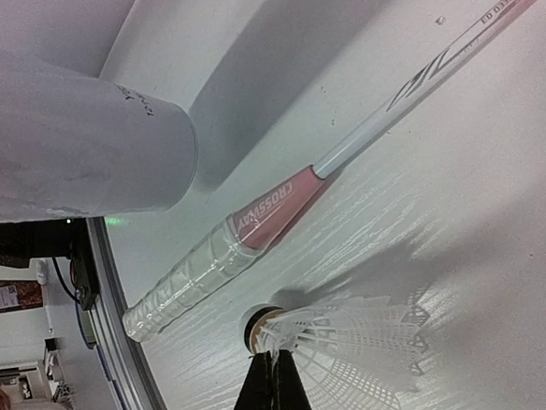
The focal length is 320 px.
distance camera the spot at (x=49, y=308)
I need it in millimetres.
620 mm
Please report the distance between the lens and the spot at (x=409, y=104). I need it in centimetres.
11.4 cm
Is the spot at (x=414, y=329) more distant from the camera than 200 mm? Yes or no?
no
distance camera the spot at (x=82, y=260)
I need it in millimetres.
332 mm
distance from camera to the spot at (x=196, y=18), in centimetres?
21.7 cm
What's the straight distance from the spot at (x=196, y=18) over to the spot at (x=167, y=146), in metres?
0.138 m
